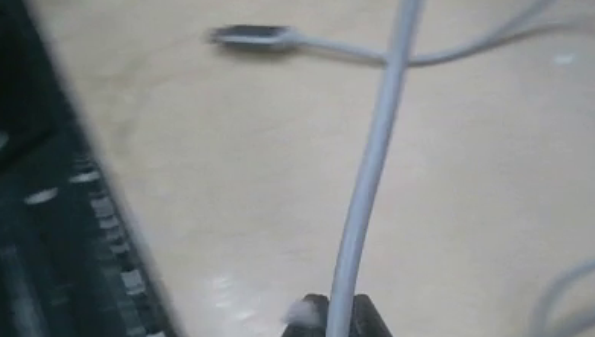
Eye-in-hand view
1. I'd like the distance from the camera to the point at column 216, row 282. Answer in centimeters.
approx. 33.5cm
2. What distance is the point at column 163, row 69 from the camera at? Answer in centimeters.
approx. 40.4cm
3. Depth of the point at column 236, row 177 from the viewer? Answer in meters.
approx. 0.356m
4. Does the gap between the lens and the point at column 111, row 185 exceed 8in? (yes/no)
yes
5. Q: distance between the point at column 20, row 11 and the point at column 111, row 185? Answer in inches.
approx. 6.2in
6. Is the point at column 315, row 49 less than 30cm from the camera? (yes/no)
no
